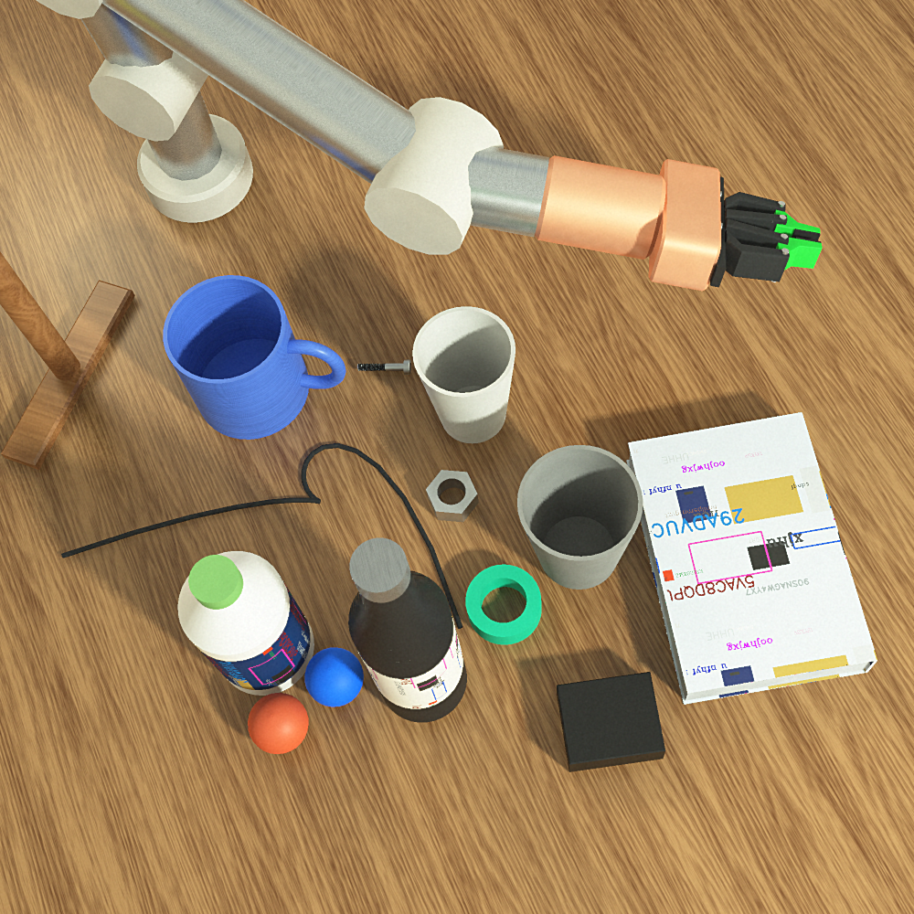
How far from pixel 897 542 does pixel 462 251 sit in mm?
394

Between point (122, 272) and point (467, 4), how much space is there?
382 mm

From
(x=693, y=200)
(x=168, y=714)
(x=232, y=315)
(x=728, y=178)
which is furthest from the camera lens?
(x=728, y=178)

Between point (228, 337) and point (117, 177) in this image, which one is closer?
point (228, 337)

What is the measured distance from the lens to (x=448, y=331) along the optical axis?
2.936ft

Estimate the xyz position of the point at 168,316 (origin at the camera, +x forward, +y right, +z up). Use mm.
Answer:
(901, -203, 99)

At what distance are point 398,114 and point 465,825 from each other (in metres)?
0.457

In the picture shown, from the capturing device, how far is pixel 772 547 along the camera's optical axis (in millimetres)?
859

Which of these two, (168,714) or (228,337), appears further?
(228,337)

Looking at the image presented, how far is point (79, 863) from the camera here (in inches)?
33.03

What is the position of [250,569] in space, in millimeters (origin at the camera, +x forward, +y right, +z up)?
(786, -126, -69)

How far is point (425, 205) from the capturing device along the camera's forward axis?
78.9cm

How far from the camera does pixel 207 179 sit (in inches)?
40.03

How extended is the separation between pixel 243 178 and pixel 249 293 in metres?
0.152

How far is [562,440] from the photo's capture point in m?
0.938

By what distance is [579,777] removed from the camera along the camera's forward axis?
83.7 centimetres

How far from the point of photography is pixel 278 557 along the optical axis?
91.7 cm
